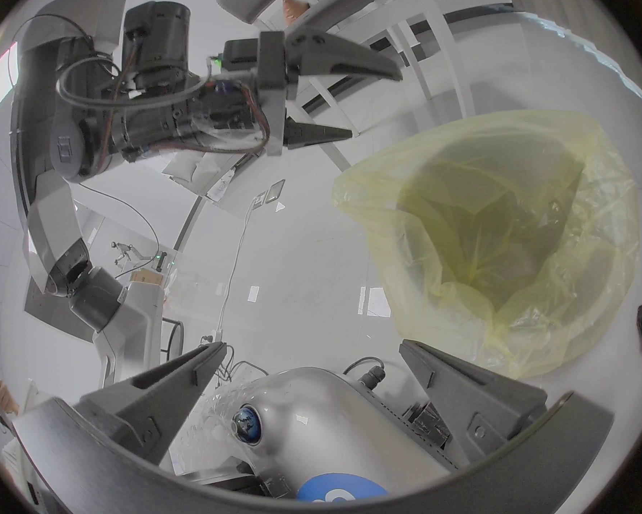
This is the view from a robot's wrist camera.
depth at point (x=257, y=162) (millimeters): 1553
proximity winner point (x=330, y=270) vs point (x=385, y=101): point (x=330, y=270)
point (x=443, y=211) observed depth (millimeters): 208
